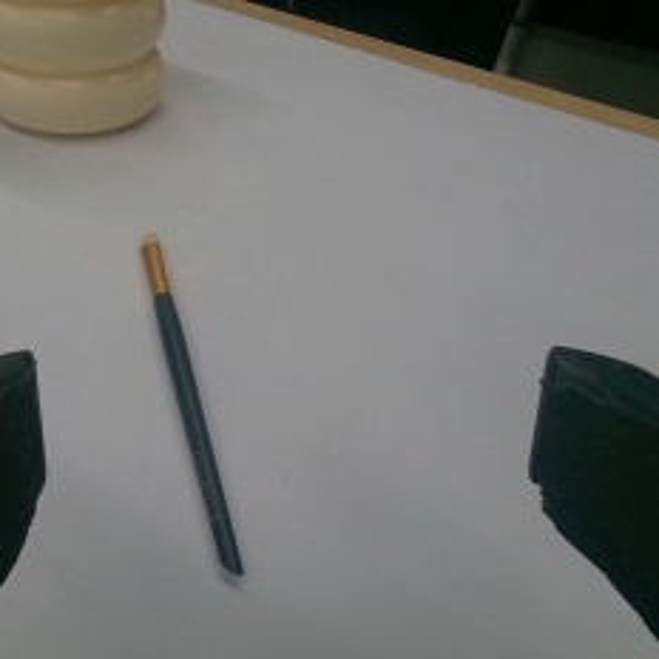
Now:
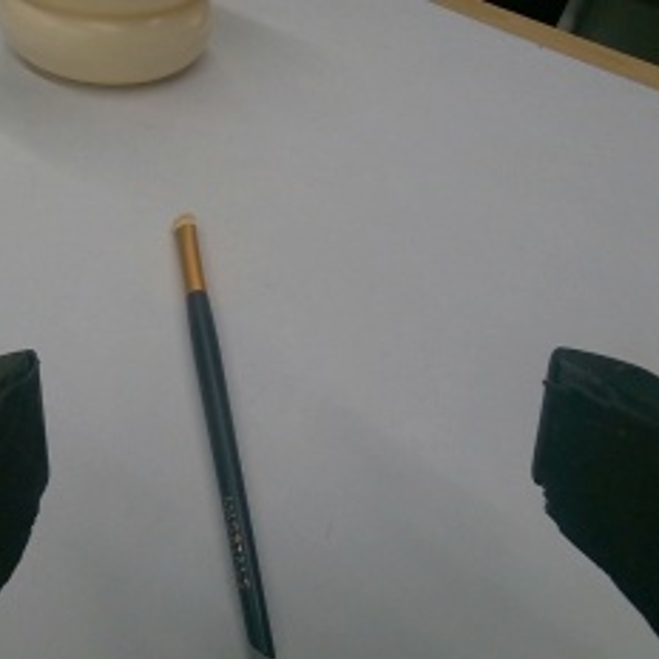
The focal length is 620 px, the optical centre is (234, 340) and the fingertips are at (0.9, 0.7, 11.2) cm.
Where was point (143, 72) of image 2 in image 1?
[106, 121]
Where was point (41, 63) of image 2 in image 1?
[15, 119]
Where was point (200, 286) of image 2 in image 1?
[167, 295]
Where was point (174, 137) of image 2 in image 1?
[137, 174]
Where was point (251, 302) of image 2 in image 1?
[213, 306]
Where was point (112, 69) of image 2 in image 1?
[77, 120]
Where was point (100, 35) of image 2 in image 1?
[66, 91]
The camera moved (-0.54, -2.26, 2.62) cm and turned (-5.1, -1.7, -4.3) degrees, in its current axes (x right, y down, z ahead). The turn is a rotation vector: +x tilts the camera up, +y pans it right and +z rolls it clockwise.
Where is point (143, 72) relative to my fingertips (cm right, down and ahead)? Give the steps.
In image 1: (106, 121)
Lens distortion: small
Corrected for the turn = (106, 121) rotated by (5.1, 1.7, 4.3) degrees = (140, 49)
Disparity in y = 49 − 72 = -23 px
Pixels from centre = 49 − 340 = -291 px
Depth = (focal length × move down − pixels from centre × move ahead) ÷ disparity = (620 × (-2.26) − (-291) × 2.62) ÷ (-23) = (-1401.2 − (-762.42)) ÷ (-23) = -638.78 ÷ (-23) = 27.8 cm
Right of the camera = (x − centre x) × depth ÷ focal length = (143 − 234) × 27.8 ÷ 620 = -4.1 cm
Down from the camera = (y − centre y) × depth ÷ focal length = (72 − 340) × 27.8 ÷ 620 = -12.0 cm
Offset = (right, down, depth) − fingertips = (-4.1, -12.0, 27.8) − (0.9, 0.7, 11.2) = (-5.0, -12.7, 16.6) cm
Would closing now pinch that exact spot? no
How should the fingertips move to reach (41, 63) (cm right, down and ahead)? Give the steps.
In image 1: (15, 119)
Lens distortion: small
Corrected for the turn = (15, 119) rotated by (5.1, 1.7, 4.3) degrees = (47, 41)
Disparity in y = 41 − 63 = -22 px
Pixels from centre = 41 − 340 = -299 px
Depth = (focal length × move down − pixels from centre × move ahead) ÷ disparity = (620 × (-2.26) − (-299) × 2.62) ÷ (-22) = (-1401.2 − (-783.38)) ÷ (-22) = -617.82 ÷ (-22) = 28.1 cm
Right of the camera = (x − centre x) × depth ÷ focal length = (41 − 234) × 28.1 ÷ 620 = -8.7 cm
Down from the camera = (y − centre y) × depth ÷ focal length = (63 − 340) × 28.1 ÷ 620 = -12.6 cm
Offset = (right, down, depth) − fingertips = (-8.7, -12.6, 28.1) − (0.9, 0.7, 11.2) = (-9.6, -13.3, 16.9) cm
Would closing now pinch that exact spot? no
